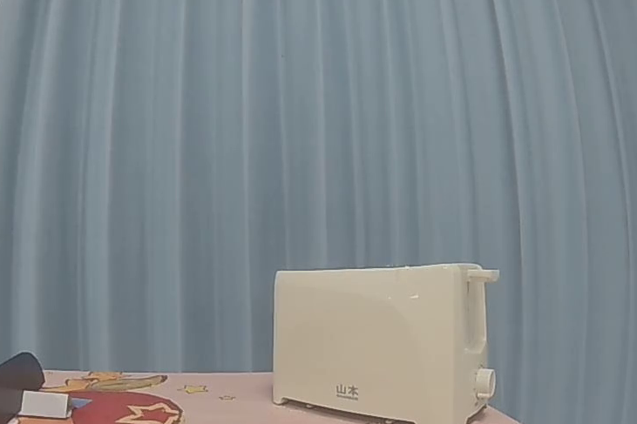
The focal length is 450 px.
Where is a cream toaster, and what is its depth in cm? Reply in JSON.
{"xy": [386, 342], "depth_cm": 43.0}
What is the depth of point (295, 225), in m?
1.215
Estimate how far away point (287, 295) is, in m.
0.519
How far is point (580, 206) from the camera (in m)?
1.228
